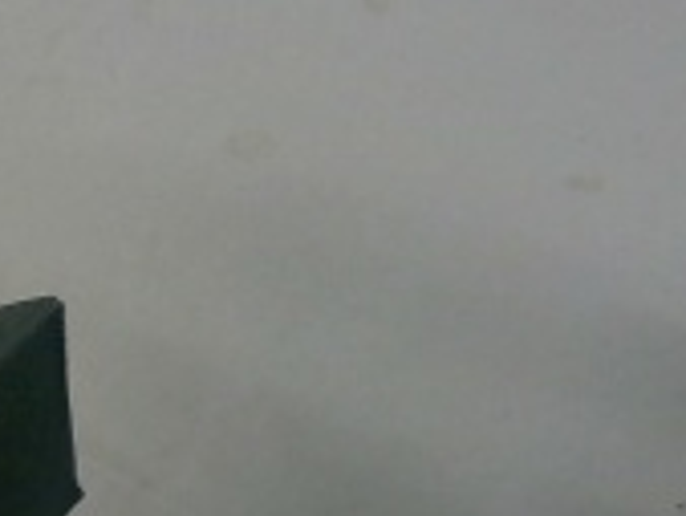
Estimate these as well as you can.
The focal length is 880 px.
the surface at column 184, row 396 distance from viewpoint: 13 cm.
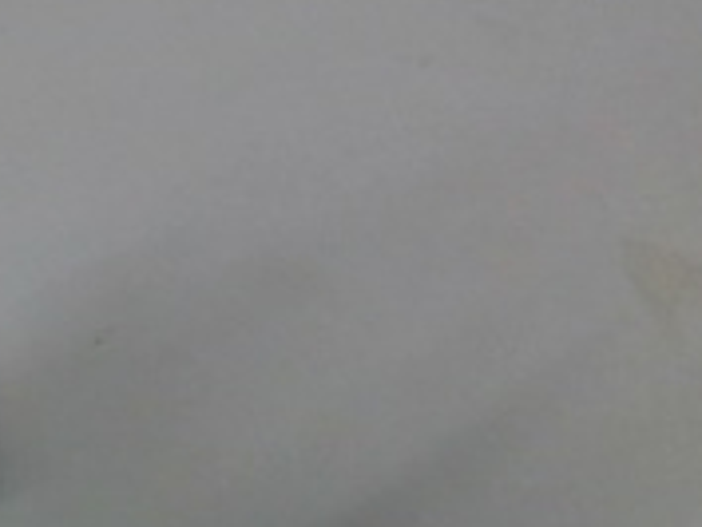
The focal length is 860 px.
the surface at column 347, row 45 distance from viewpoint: 22 cm.
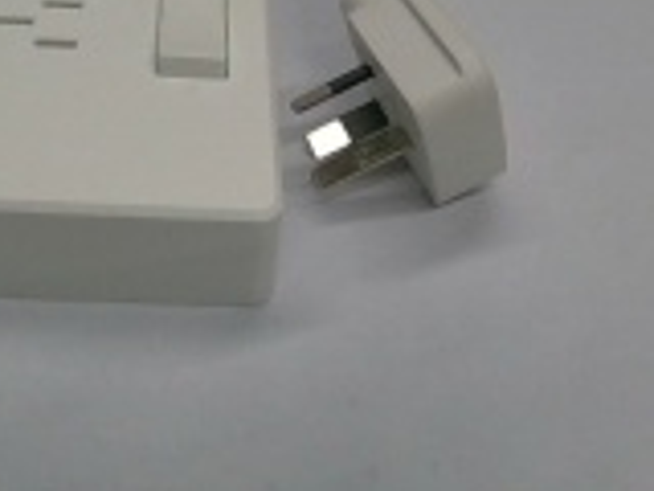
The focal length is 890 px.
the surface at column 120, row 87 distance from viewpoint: 16 cm.
